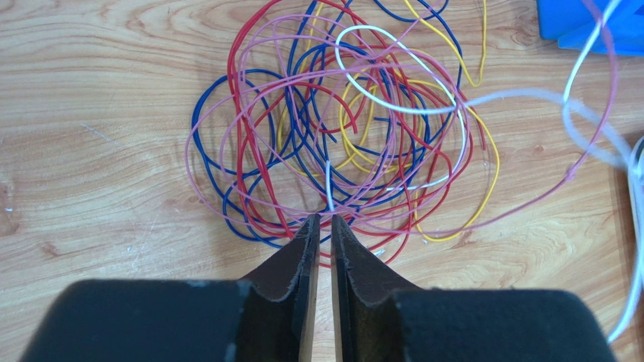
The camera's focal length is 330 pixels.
Q1. Q: how far are the fingertips from the blue bin located at (566, 21)?
A1. Roughly 27cm.

